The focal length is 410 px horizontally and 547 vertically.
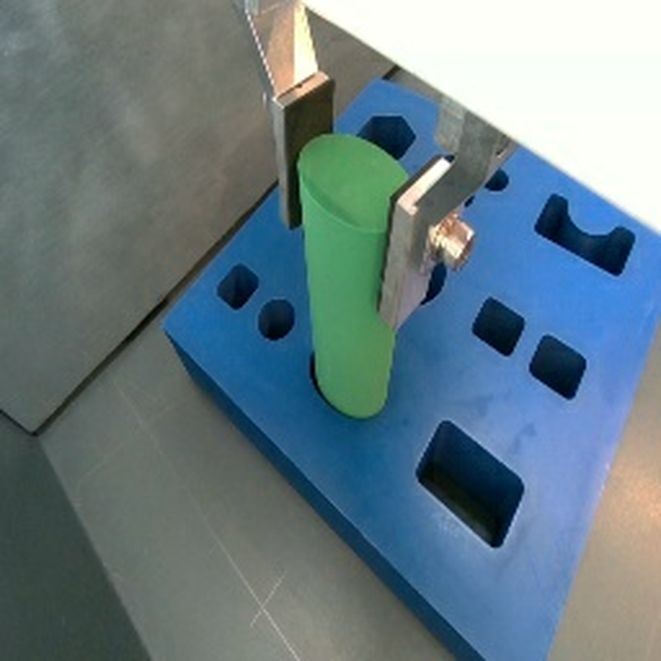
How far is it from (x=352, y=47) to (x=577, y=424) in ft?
1.057

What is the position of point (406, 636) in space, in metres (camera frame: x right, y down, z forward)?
(0.043, 0.116, 0.205)

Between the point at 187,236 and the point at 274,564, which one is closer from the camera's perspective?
the point at 274,564

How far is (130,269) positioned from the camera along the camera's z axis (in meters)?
0.299

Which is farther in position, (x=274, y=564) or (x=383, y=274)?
(x=274, y=564)

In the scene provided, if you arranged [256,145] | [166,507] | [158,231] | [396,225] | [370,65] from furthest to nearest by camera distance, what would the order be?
[370,65] > [256,145] > [158,231] > [166,507] > [396,225]

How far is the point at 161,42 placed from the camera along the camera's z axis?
30.6cm

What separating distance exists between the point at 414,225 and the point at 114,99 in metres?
0.275

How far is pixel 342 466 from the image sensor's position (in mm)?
197

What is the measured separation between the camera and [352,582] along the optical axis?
219 millimetres

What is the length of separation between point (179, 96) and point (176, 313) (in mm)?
146

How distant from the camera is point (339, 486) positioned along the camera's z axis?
19.2 centimetres

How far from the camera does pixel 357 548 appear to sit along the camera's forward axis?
0.697 ft

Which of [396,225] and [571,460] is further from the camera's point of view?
[571,460]

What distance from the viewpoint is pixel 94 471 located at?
10.36 inches

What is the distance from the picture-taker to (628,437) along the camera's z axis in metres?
0.237

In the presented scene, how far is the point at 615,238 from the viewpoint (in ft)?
0.810

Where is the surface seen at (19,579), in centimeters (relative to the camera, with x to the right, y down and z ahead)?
(-14.1, 8.6, 18.6)

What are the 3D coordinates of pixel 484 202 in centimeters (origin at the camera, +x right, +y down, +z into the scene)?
(10.5, -6.4, 26.1)

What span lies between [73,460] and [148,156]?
0.172 metres

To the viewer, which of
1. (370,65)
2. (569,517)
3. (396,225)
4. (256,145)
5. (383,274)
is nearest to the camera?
(396,225)

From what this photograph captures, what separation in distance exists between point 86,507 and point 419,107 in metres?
0.315

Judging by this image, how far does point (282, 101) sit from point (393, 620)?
0.632 feet
